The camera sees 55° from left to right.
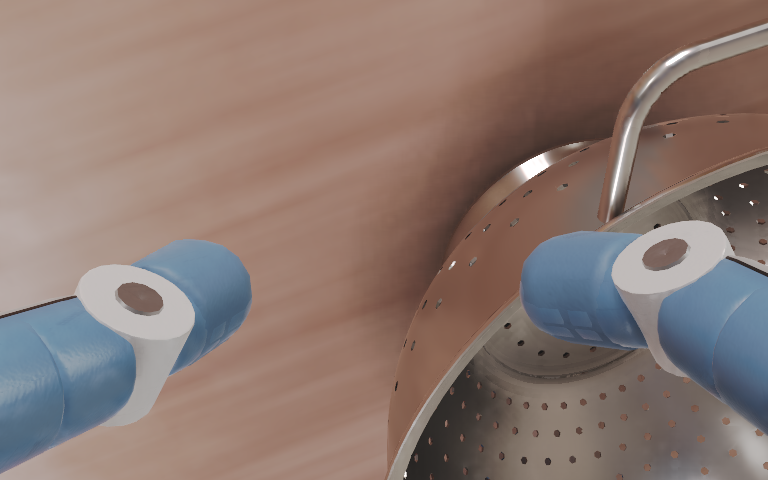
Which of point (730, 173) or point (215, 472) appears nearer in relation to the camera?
point (730, 173)

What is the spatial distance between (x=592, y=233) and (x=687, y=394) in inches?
10.48

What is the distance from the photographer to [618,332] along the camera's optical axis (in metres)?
0.108

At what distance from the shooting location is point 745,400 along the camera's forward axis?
83 mm

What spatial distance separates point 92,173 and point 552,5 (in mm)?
179

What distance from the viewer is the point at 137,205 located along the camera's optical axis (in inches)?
10.86

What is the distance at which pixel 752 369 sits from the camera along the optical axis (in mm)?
81

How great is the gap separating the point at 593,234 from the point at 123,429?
0.275 metres

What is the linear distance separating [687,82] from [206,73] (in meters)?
0.193

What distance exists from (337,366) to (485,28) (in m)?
0.164

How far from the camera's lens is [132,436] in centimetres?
33.4

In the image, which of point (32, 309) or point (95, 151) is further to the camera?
point (95, 151)

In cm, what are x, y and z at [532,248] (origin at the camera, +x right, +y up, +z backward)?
(3.9, -0.2, -19.5)

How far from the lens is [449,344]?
0.660 ft

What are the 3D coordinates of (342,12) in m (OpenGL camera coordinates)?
(-0.014, 0.079, -0.256)

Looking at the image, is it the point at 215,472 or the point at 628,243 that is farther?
the point at 215,472

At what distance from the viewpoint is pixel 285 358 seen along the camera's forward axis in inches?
13.03

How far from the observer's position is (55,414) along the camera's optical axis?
8.3 centimetres

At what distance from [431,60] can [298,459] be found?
208mm

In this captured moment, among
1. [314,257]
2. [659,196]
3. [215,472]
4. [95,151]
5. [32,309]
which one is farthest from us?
[215,472]

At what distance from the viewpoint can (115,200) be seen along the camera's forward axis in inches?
10.74

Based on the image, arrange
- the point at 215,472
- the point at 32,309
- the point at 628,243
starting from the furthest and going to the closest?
the point at 215,472 → the point at 628,243 → the point at 32,309

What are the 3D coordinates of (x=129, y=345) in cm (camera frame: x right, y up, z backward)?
(-3.2, -1.3, -9.4)
